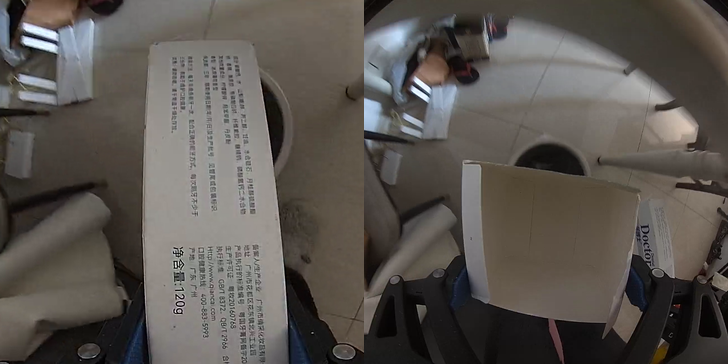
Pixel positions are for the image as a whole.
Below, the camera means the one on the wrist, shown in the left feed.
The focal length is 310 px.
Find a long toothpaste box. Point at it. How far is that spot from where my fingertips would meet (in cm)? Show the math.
Where the fingertips would meet: at (217, 297), depth ≈ 12.9 cm
Long toothpaste box: at (215, 274), depth ≈ 9.8 cm
Forward = object depth − fingertip depth = 9.8 − 12.9 = -3.1 cm
Right of the fingertips ≈ -0.1 cm
Down from the fingertips ≈ -1.7 cm
Straight-line distance = √(forward² + right² + down²) = √((-3.1)² + (-0.1)² + (-1.7)²) = 3.5 cm
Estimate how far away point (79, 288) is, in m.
0.622
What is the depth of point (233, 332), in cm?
9.4
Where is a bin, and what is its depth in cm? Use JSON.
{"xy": [280, 119], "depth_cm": 48.9}
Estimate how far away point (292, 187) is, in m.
0.746
